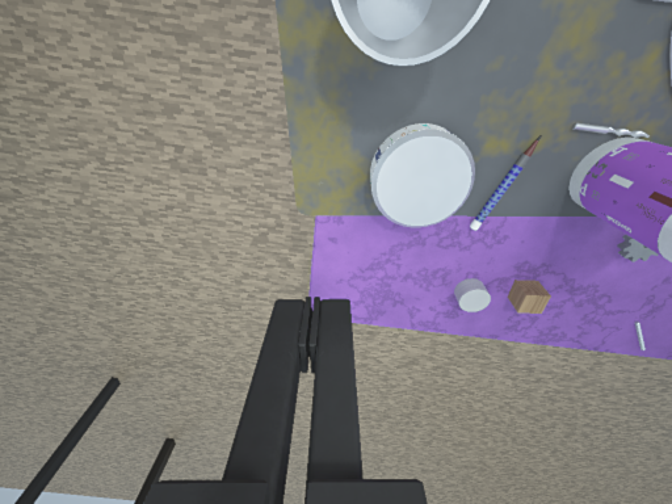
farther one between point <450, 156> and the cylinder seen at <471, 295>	the cylinder seen at <471, 295>
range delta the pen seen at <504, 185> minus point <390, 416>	-186 centimeters
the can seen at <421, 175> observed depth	24 centimeters
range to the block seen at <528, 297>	31 centimeters
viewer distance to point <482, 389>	189 centimeters
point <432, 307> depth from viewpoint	36 centimeters
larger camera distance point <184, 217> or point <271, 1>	point <184, 217>
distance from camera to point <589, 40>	21 centimeters
